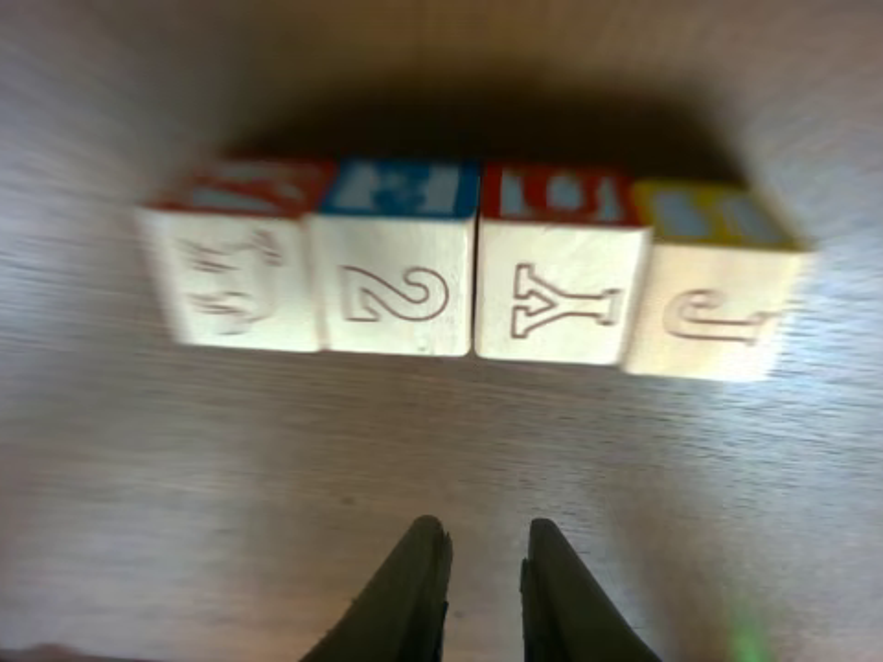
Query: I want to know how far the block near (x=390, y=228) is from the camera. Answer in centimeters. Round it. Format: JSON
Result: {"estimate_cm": 11}
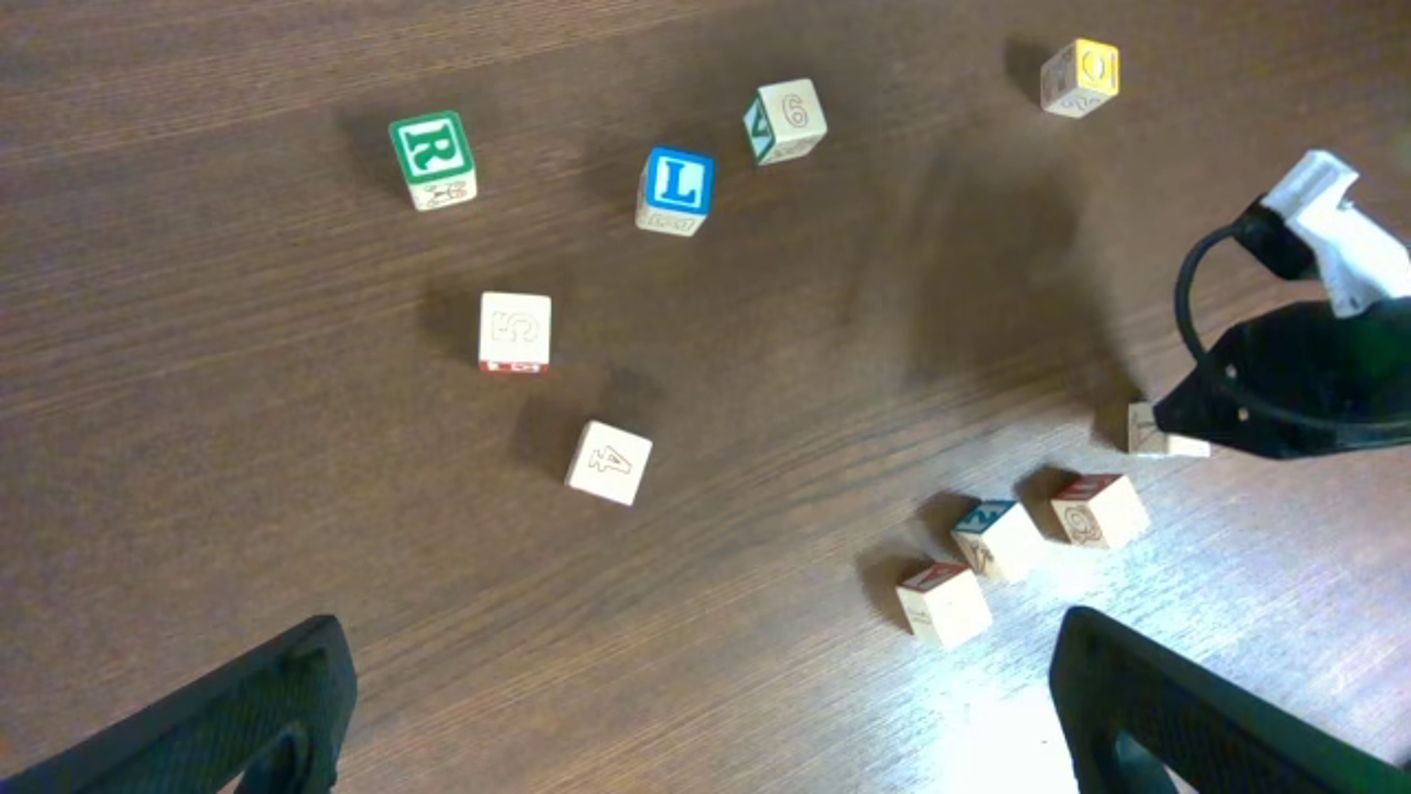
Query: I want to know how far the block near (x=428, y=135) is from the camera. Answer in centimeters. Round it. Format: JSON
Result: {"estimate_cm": 32}
